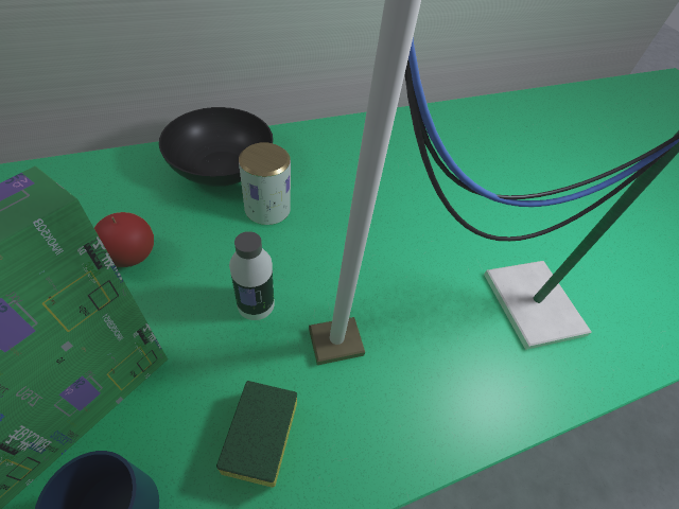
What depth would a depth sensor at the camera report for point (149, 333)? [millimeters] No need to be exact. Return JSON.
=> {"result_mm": 453}
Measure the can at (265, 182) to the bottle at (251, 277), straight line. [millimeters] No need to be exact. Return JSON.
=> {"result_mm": 166}
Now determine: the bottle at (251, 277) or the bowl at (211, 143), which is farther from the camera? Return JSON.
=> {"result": "bowl"}
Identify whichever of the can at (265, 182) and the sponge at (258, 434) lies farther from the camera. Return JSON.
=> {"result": "can"}
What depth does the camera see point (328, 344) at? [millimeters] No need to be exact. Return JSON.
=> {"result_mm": 532}
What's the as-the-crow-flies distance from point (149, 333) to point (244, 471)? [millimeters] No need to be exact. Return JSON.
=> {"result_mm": 177}
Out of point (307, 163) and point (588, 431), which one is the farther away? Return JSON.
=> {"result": "point (588, 431)"}
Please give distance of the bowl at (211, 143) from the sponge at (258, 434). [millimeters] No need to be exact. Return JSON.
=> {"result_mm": 528}
